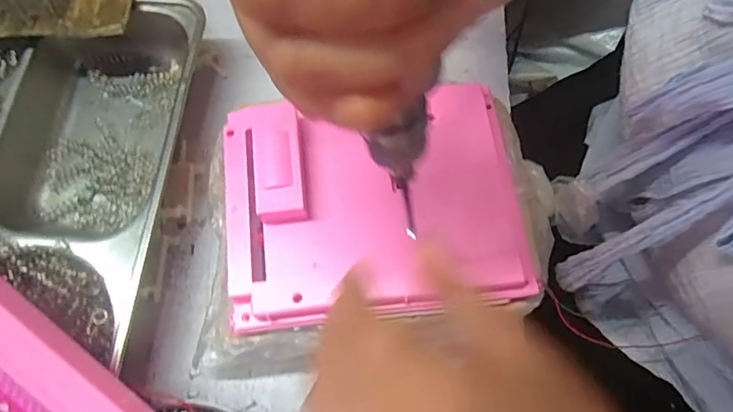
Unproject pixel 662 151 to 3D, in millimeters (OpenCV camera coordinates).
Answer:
(147, -27, 248)

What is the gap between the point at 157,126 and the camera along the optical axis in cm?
34.6

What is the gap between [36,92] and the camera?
1.174ft

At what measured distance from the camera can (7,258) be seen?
10.84 inches

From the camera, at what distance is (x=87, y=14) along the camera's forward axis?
0.325 meters

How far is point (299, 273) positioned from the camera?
25.8 centimetres

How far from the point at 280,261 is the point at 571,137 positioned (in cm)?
35.0

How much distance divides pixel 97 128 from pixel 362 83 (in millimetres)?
282

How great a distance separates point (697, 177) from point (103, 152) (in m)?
0.346

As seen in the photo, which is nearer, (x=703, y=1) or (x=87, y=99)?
(x=703, y=1)

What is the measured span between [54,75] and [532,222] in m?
0.337

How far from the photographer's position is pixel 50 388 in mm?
215

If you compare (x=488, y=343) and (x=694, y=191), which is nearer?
(x=488, y=343)

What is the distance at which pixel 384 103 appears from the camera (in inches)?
5.14

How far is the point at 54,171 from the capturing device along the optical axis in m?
0.334

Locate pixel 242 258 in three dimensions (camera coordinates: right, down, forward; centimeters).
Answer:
(-6.4, 2.7, 26.3)

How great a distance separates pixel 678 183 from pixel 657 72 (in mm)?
59

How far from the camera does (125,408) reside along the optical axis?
8.69 inches

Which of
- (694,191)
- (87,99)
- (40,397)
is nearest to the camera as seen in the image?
(40,397)

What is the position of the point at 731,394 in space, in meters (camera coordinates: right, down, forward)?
(0.232, 0.120, 0.313)

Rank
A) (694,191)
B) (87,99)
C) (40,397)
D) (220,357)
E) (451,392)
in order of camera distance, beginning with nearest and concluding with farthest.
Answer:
1. (451,392)
2. (40,397)
3. (694,191)
4. (220,357)
5. (87,99)

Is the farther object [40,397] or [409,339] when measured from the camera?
[40,397]

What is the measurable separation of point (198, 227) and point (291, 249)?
94 millimetres
